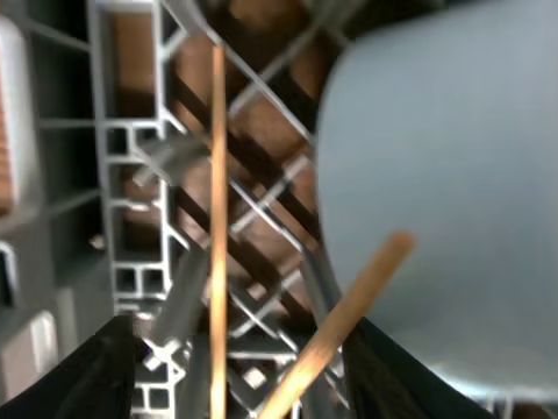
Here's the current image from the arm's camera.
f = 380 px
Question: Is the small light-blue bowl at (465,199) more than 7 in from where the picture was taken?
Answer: No

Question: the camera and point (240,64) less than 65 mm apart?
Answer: No

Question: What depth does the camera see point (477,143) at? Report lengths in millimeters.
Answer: Approx. 76 mm

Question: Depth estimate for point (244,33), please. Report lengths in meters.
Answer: Approx. 0.166 m

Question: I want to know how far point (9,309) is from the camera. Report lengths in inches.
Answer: Approx. 4.3 in

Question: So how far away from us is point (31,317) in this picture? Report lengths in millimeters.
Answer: Approx. 118 mm

